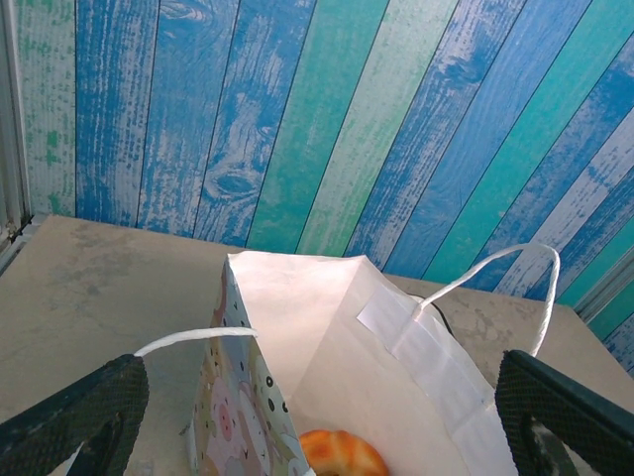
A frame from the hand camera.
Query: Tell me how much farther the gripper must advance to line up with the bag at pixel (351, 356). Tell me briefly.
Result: I'd say 18.6 centimetres.
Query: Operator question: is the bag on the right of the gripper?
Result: yes
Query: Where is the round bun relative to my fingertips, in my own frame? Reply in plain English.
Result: Estimate: 1.7 centimetres to the right, 23.6 centimetres down and 13.6 centimetres forward.
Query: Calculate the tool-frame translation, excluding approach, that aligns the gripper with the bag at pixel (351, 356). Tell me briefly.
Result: You'd move 2.7 centimetres to the right and 17.4 centimetres down.
